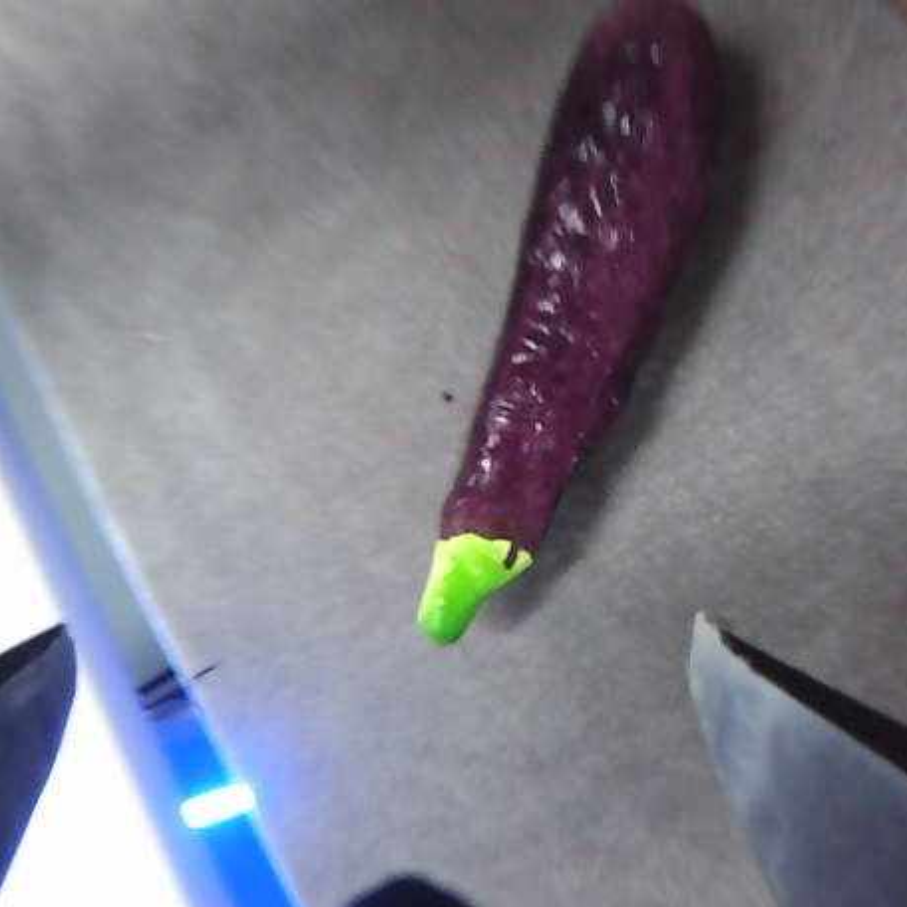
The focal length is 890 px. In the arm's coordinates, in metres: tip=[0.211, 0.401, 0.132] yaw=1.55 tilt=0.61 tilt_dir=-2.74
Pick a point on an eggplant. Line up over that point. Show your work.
Eggplant: at (629, 154)
Spot straight below the gripper: (508, 644)
Error right in the picture ≈ 0.037 m
Error up in the picture ≈ 0.117 m
Picture right, in the arm's axes = (cos(yaw), sin(yaw)) = (cos(1.55), sin(1.55)) = (0.021, 1.000)
Picture up, in the arm's axes = (-sin(yaw), cos(yaw)) = (-1.000, 0.021)
Move = error right × picture right + error up × picture up = 0.037 × (0.021, 1.000) + 0.117 × (-1.000, 0.021) = (-0.116, 0.039) m
Goal = tip + move = (0.211, 0.401) + (-0.116, 0.039) = (0.095, 0.440) m
Length of the move = √((-0.116)² + 0.039²) = 0.122 m
Lined up already (within 0.02 m)? 0.122 ≥ 0.02, so no
